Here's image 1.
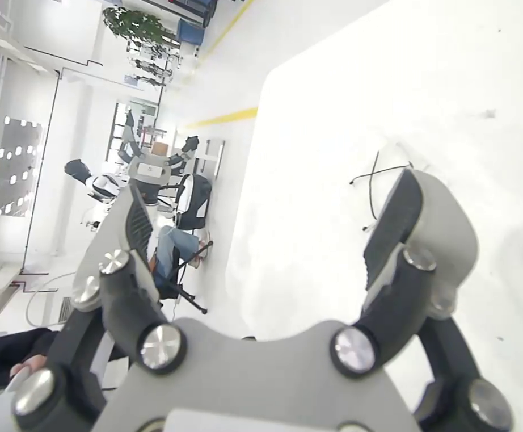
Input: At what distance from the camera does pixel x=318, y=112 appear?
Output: approx. 0.42 meters
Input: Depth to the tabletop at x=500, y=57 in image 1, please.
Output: approx. 0.20 meters
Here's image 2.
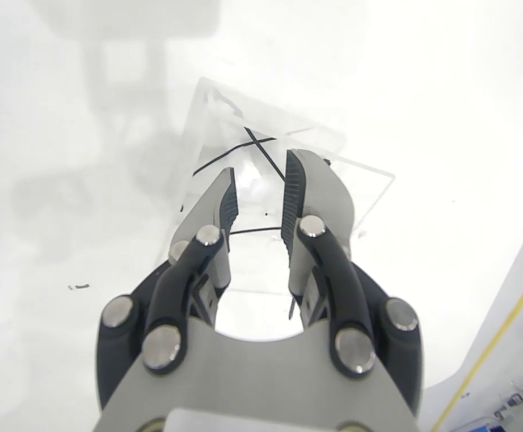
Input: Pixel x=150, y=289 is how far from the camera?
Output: approx. 0.08 meters
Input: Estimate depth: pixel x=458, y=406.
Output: approx. 3.77 meters
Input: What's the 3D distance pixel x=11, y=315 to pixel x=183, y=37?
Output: approx. 0.21 meters
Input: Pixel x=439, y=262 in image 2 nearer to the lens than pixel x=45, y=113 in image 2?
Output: no
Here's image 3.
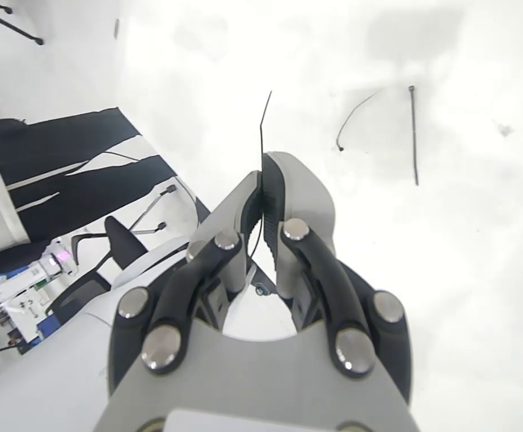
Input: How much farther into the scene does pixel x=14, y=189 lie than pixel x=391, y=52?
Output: approx. 0.45 meters
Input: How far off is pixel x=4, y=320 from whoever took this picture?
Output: approx. 3.75 meters
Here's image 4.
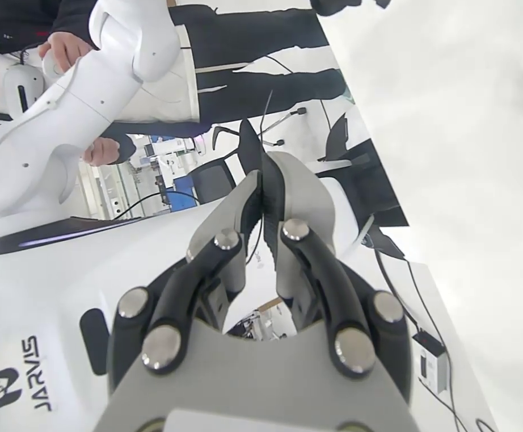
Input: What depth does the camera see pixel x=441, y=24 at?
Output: approx. 0.27 meters
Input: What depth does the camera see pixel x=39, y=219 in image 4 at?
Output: approx. 0.36 meters
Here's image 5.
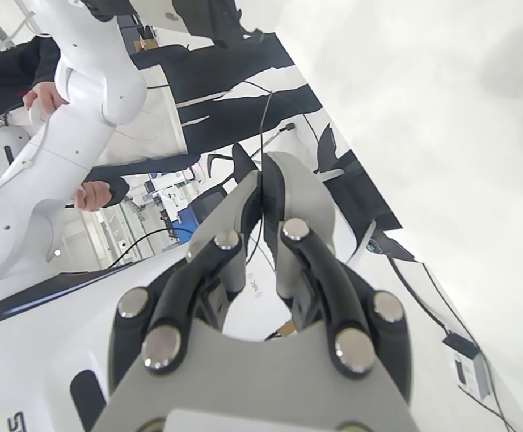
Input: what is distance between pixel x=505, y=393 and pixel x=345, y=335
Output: approx. 1.77 meters
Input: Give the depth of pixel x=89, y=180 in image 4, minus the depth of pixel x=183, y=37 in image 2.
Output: 4.12 meters
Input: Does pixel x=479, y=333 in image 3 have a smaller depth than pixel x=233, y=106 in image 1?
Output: yes
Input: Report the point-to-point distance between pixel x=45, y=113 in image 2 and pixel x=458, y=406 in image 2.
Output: approx. 5.10 meters
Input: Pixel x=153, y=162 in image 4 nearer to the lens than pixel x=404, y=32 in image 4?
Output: no
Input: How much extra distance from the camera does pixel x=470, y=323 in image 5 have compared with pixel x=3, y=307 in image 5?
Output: approx. 0.08 meters
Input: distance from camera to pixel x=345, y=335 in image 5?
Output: approx. 0.06 meters
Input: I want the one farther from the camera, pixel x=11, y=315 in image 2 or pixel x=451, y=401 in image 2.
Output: pixel x=451, y=401 in image 2
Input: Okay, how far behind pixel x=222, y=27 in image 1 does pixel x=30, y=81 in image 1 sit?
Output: approx. 1.44 meters
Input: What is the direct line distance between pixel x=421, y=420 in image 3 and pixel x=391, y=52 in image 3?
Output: approx. 0.54 meters
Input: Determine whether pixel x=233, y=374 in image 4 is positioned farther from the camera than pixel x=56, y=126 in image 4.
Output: no
